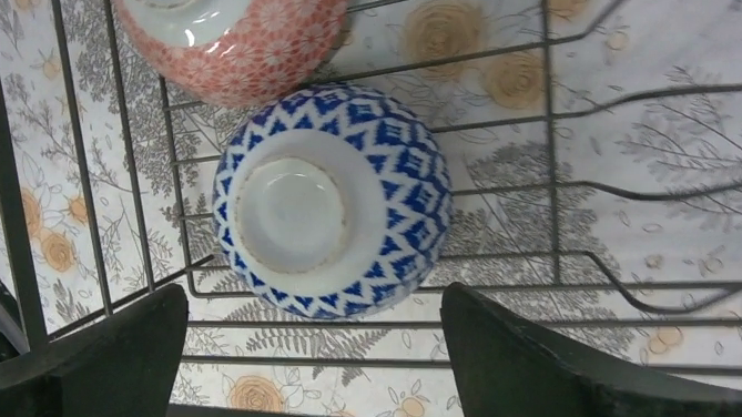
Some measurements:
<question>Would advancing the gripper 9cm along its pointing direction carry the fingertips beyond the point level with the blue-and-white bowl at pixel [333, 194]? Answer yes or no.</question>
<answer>Yes</answer>
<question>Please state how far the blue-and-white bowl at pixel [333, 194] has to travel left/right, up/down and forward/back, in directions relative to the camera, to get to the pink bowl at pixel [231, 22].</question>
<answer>Left 4.1cm, then up 7.1cm, then forward 1.1cm</answer>
